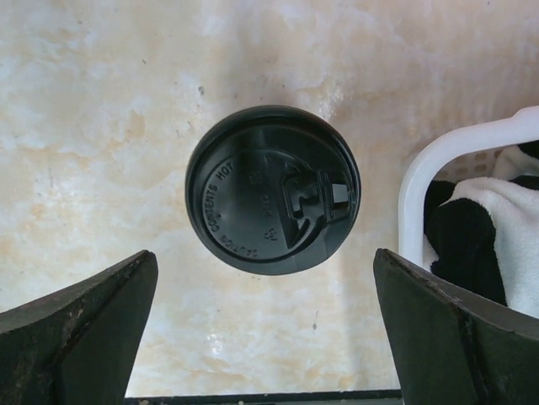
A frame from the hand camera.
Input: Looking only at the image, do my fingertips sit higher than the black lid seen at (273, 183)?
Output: no
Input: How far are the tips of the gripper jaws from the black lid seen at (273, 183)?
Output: roughly 1.6 inches
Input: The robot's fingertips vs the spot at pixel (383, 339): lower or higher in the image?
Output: higher
